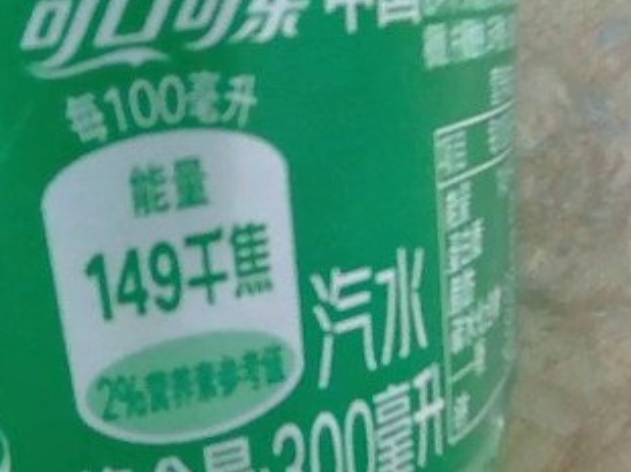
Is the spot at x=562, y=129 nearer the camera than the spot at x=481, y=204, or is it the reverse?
the spot at x=481, y=204
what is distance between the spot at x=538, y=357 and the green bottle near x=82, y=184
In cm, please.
6.2 centimeters
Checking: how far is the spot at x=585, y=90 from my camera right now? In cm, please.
8.4 centimeters
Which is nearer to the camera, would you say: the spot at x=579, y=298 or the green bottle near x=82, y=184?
the green bottle near x=82, y=184
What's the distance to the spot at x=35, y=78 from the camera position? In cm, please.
4.4 centimeters
